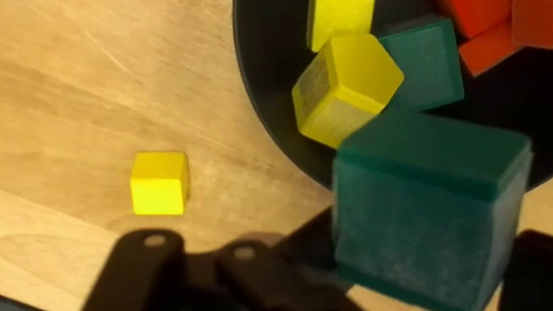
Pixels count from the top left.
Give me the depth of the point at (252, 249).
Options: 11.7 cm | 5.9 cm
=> 11.7 cm
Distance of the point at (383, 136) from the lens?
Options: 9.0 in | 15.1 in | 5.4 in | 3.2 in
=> 5.4 in
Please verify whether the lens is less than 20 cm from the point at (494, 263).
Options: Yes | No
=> Yes
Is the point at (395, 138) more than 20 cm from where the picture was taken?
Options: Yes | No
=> No
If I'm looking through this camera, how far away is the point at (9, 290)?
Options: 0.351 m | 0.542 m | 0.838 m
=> 0.351 m
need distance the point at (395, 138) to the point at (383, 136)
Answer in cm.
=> 0.3 cm
